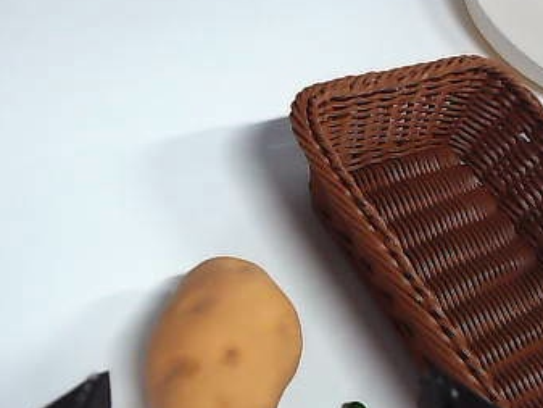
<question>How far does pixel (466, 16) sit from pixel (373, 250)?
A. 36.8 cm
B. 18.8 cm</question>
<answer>A.</answer>
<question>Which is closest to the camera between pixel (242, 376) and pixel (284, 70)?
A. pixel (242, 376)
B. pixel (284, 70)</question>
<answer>A.</answer>
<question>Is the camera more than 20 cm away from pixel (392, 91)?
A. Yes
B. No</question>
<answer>A.</answer>
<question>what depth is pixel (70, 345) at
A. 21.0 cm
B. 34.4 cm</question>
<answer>B.</answer>
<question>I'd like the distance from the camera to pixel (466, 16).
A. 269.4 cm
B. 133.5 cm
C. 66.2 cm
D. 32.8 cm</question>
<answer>C.</answer>
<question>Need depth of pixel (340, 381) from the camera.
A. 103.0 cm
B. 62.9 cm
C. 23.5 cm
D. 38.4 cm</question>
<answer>D.</answer>
